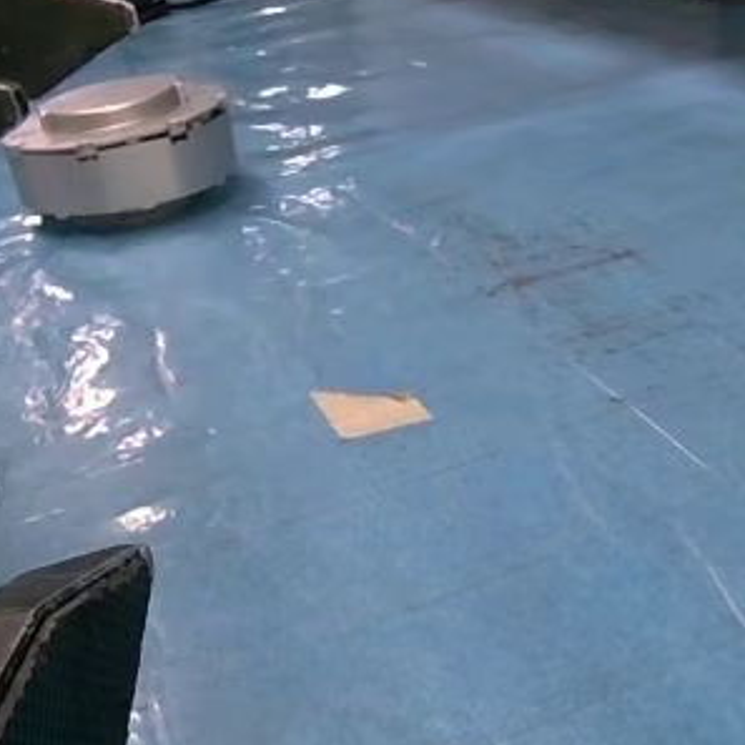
In the picture, is moving to the pale silver cylinder at [116, 149] from the centre a move away from or towards the right edge? away from
If you cut the picture in two and binned the half without the pale silver cylinder at [116, 149], which half, left or right, did you bin? right
